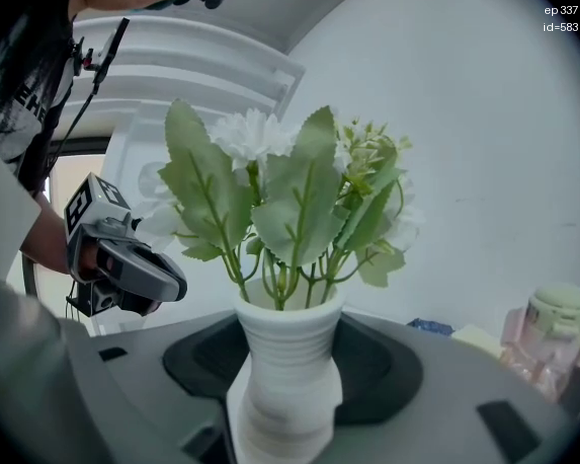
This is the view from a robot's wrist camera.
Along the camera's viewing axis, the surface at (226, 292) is forty-five centimetres out.
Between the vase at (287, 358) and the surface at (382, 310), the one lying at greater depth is the surface at (382, 310).
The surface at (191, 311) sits thirty-nine centimetres from the camera.
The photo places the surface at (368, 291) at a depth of forty-two centimetres.
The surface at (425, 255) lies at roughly thirty centimetres from the camera.
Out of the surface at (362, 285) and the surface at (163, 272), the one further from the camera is the surface at (362, 285).
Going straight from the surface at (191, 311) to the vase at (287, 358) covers forty-seven centimetres.
